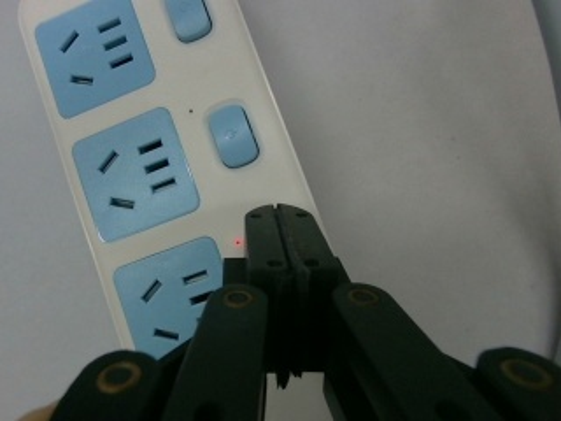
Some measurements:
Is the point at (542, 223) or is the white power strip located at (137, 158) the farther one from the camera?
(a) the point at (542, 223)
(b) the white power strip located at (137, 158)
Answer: a
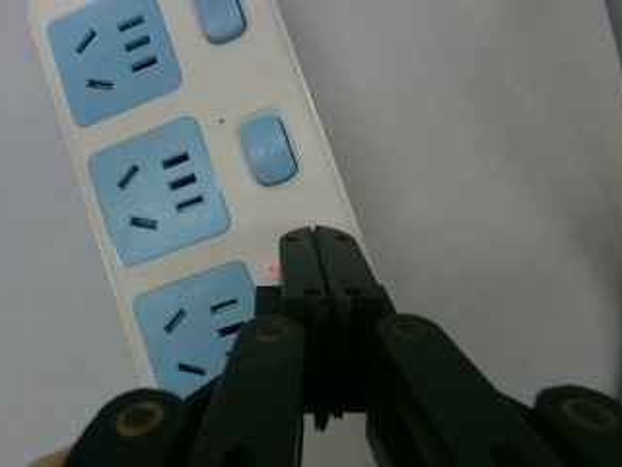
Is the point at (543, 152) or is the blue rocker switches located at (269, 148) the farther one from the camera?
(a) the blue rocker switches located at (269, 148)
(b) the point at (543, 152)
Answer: b
